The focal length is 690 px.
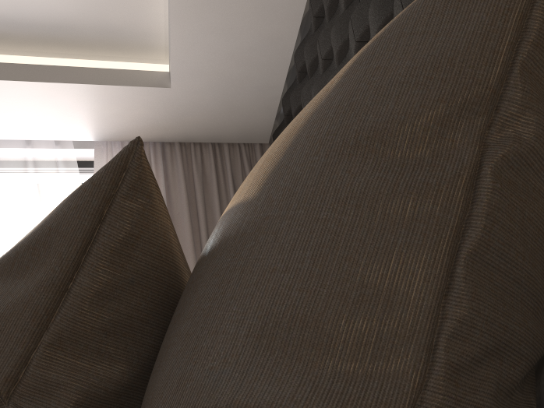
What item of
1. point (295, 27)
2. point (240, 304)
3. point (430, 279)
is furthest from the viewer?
point (295, 27)

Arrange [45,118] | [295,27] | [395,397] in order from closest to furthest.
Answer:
[395,397], [295,27], [45,118]

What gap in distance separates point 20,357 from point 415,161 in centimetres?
36

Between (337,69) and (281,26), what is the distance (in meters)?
0.53

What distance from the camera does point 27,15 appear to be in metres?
2.99

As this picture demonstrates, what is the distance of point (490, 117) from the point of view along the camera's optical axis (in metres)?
0.47

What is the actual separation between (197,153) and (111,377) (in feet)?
10.8

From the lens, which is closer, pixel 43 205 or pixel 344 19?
pixel 344 19

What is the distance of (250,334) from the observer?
45 centimetres

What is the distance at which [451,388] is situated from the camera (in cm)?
41

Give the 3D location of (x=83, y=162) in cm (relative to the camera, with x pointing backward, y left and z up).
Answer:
(-388, 103, 23)

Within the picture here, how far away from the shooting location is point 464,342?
1.37 ft

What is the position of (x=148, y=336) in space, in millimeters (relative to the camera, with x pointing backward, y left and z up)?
(-620, 108, -118)

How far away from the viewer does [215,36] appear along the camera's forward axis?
2972mm

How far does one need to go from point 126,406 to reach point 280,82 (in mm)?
2882

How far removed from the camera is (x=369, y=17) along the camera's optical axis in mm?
2101

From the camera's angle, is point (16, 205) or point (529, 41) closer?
point (529, 41)

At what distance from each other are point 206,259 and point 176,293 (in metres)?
0.12

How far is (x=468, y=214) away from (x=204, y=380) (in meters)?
0.20

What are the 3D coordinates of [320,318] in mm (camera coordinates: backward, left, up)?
(-429, -31, -72)

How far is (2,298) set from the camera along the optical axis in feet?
2.02

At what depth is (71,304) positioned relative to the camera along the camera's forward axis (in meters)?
0.59

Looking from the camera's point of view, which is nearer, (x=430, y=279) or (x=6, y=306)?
(x=430, y=279)
